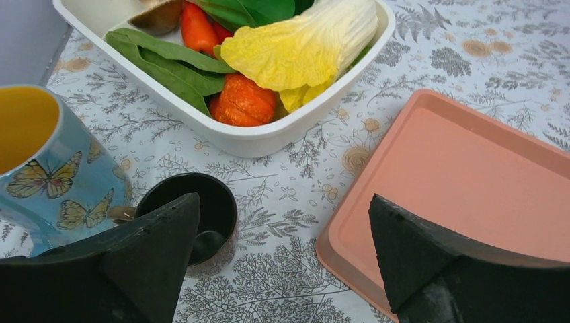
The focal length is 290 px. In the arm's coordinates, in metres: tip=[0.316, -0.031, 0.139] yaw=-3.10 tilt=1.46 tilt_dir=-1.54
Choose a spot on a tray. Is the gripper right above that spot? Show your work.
Tray: at (458, 167)
Spot straight below the gripper: (280, 265)
Gap right in the image ≈ 0.185 m
Gap up in the image ≈ 0.095 m
Image right, in the arm's axes = (cos(yaw), sin(yaw)) = (cos(-3.10), sin(-3.10)) = (-0.999, -0.042)
Image up, in the arm's axes = (-sin(yaw), cos(yaw)) = (0.042, -0.999)
Move = gap right × image right + gap up × image up = 0.185 × (-0.999, -0.042) + 0.095 × (0.042, -0.999) = (-0.181, -0.103) m
Goal = tip + move = (0.316, -0.031) + (-0.181, -0.103) = (0.135, -0.134) m
Distance to move = √((-0.181)² + (-0.103)²) = 0.208 m
Lined up (within 0.02 m)? 0.208 ≥ 0.02, so no
